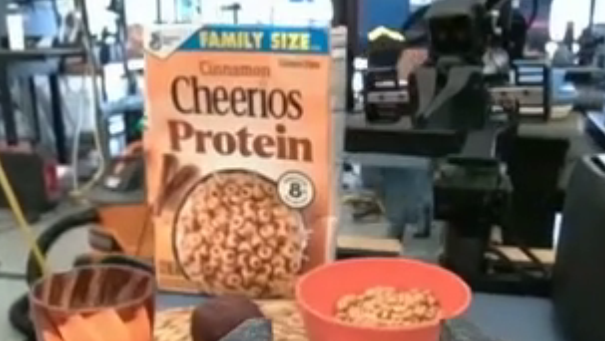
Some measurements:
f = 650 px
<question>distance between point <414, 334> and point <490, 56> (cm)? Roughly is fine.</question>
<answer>Around 31 cm, point to point.</answer>
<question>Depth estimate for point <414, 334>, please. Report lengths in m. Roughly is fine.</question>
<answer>0.49 m or so.</answer>
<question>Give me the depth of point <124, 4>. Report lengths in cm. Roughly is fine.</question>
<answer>I'd say 490 cm.</answer>
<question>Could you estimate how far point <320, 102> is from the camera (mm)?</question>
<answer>Roughly 661 mm.</answer>
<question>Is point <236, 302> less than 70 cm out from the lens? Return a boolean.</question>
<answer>True</answer>
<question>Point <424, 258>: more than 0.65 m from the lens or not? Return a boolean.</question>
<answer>True</answer>
